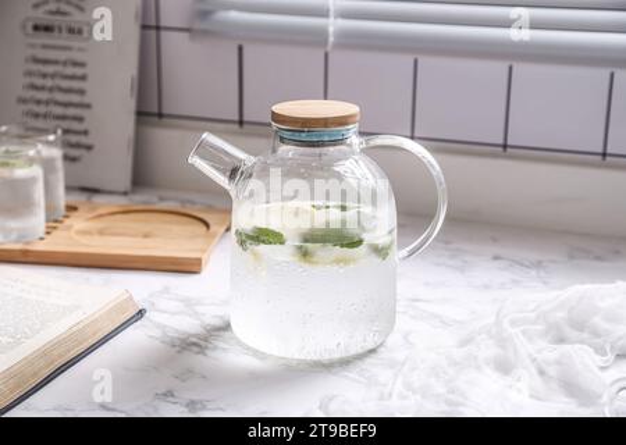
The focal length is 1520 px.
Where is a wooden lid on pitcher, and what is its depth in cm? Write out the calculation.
Position in the image: (315, 114)
Endpoints: (271, 114), (359, 114)
Apparent size = 359 − 271 = 88 px
Real size ≈ 6.9 cm
Depth = focal length × real size / apparent size = 1520 × 6.9 / 88 = 119.2 cm
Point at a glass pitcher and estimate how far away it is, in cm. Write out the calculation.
Position in the image: (315, 234)
Endpoints: (306, 100), (320, 359)
Apparent size = √((320 − 306)² + (359 − 100)²) = 259 px
Real size ≈ 20.7 cm
Depth = focal length × real size / apparent size = 1520 × 20.7 / 259 = 121.5 cm
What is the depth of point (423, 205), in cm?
158.7
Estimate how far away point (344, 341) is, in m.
1.220
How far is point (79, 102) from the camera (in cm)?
164.3
